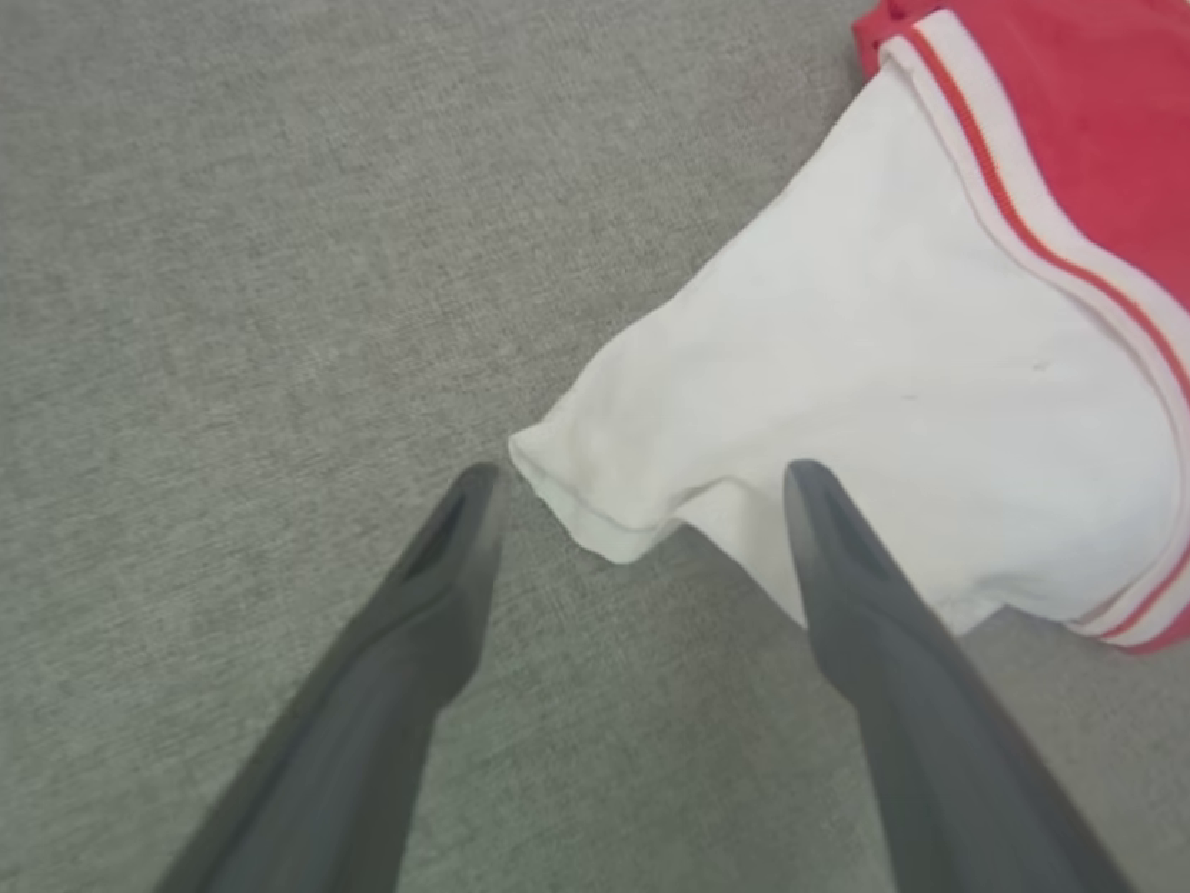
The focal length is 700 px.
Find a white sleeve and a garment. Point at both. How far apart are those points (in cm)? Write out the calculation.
White sleeve: at (864, 349), depth ≈ 14.8 cm
Garment: at (1150, 292), depth ≈ 14.4 cm
Difference across the image ≈ 6.1 cm
Depth difference = 14.8 − 14.4 = 0.4 cm
Straight-line distance = √(difference across the image² + depth difference²) = √(6.1² + 0.4²) = 6.1 cm
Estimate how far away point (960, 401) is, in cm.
13.9
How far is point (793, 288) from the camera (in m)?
0.15
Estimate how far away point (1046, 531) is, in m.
0.13
